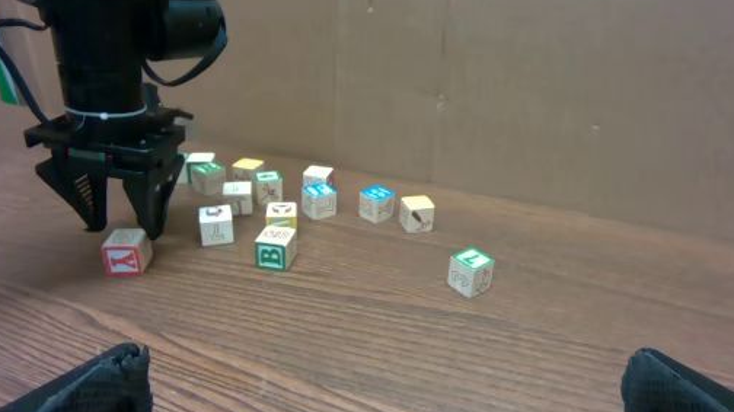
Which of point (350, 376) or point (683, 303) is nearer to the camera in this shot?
point (350, 376)

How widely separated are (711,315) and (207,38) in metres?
0.506

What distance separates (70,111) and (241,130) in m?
0.378

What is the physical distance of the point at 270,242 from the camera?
0.441m

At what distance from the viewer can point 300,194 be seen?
23.89 inches

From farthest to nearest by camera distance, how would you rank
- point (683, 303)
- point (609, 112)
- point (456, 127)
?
point (456, 127), point (609, 112), point (683, 303)

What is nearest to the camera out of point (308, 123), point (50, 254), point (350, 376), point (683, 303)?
point (350, 376)

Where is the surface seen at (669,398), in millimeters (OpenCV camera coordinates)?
(51, 33, 77)

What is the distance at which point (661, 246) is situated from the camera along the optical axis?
516mm

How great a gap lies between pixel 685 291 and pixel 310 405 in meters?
0.370

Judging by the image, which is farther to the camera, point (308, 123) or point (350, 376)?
point (308, 123)

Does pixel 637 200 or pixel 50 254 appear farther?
pixel 637 200

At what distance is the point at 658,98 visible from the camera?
1.650ft

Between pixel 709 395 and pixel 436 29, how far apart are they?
0.559m

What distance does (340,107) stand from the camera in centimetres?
66.6

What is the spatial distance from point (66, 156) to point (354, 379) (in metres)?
0.283

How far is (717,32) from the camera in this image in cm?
45.9

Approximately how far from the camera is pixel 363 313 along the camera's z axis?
39.9 cm

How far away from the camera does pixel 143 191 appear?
0.403m

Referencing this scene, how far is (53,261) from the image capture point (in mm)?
453

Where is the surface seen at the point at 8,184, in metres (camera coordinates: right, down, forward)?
(-0.437, -0.027, 0.601)

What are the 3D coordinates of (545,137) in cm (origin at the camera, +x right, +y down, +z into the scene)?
(22.1, -8.5, 56.9)

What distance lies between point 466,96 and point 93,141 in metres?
0.407
